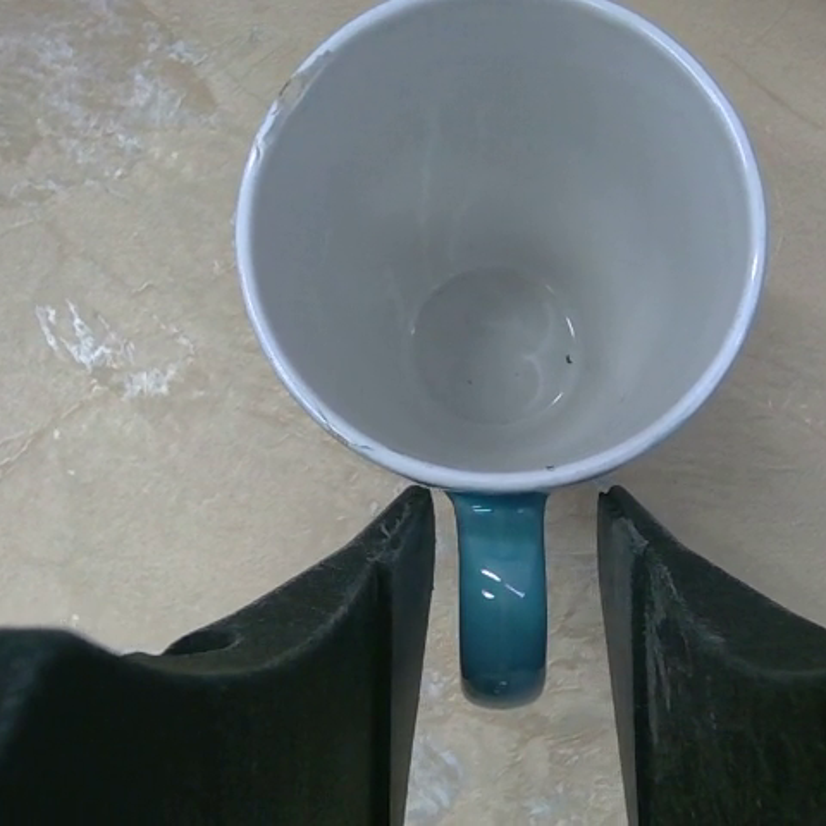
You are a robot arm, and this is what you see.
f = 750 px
Q1. Camera-to-light blue cup at <501, 224> range?
1) 18.7cm 2) 5.0cm 3) 2.6cm 4) 9.7cm
A1. 1

Q2. Estimate the left/right move needed to align the gripper with the light blue cup at <501, 224>.
A2. Left: 0.4cm.

